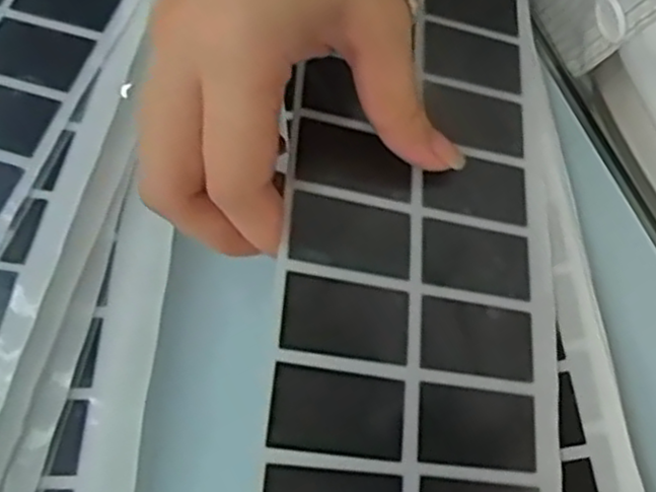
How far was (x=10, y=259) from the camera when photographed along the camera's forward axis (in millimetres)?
265

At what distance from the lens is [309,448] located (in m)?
0.209

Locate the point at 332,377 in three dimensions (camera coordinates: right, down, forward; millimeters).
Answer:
(1, 39, 219)

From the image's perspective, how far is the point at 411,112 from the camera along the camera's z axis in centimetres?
24.0

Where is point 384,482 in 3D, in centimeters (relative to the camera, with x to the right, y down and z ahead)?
(1.7, 6.8, 21.2)

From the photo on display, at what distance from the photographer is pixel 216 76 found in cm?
20.6

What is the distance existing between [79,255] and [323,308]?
0.096m

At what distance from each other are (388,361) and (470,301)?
3.7cm

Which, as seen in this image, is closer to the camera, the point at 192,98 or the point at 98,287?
the point at 192,98

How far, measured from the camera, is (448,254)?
0.250 m

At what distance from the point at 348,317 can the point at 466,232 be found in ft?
0.185

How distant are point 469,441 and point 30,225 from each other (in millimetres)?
167

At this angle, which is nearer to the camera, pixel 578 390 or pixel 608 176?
pixel 578 390

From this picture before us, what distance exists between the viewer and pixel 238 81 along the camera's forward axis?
206 mm

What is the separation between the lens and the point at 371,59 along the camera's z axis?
228 millimetres

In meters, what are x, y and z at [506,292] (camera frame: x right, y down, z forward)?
(0.061, 0.016, 0.249)

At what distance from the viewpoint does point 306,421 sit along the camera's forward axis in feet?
0.696

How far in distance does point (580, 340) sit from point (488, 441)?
52 millimetres

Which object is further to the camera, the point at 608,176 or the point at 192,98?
the point at 608,176

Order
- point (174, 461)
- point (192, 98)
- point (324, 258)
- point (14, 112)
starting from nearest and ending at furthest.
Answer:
point (192, 98) → point (324, 258) → point (174, 461) → point (14, 112)

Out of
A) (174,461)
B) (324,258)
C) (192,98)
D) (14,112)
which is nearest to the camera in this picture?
(192,98)

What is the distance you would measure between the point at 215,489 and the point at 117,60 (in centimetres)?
16.3

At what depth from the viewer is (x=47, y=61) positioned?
0.296 meters
